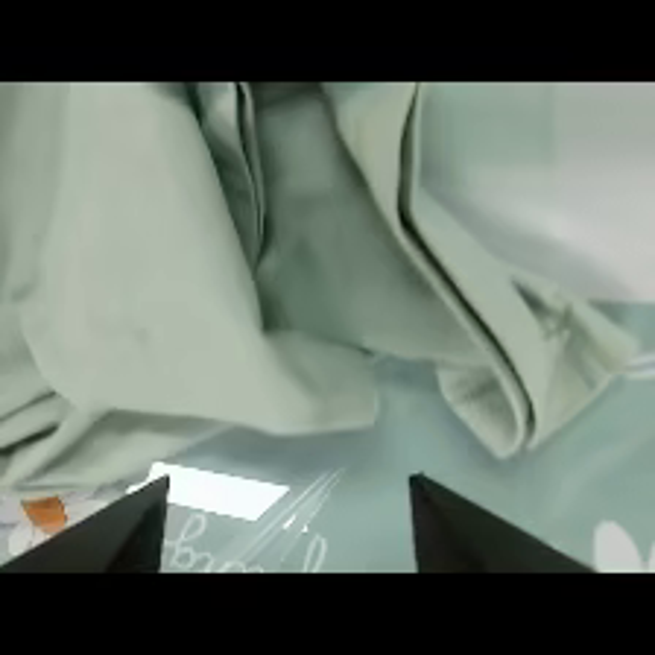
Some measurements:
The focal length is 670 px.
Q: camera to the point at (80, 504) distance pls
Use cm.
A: 34.7 centimeters
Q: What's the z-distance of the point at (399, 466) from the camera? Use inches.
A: 9.8 inches
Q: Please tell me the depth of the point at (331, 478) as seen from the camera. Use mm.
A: 268 millimeters
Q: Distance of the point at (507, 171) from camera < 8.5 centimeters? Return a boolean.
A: False
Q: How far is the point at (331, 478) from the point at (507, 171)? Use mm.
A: 133 millimeters
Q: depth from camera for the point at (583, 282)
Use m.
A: 0.193 meters
